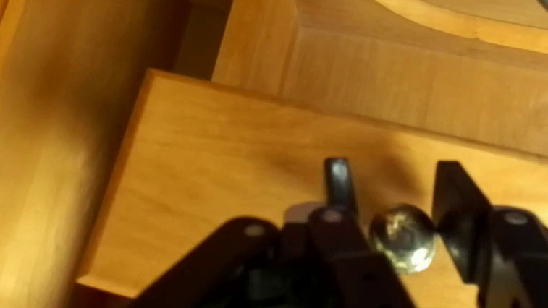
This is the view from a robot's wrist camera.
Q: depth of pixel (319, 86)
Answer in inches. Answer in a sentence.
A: The camera sees pixel (319, 86) at a depth of 18in.
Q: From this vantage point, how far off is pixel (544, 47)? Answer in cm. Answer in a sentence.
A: The range from the camera to pixel (544, 47) is 40cm.
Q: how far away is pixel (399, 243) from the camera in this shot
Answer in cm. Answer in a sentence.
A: From the lens, pixel (399, 243) is about 16cm away.
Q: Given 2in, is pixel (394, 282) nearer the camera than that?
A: no
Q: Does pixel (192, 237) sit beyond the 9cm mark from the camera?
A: yes
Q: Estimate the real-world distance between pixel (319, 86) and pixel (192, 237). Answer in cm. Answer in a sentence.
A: The segment joining pixel (319, 86) and pixel (192, 237) has a length of 29cm.
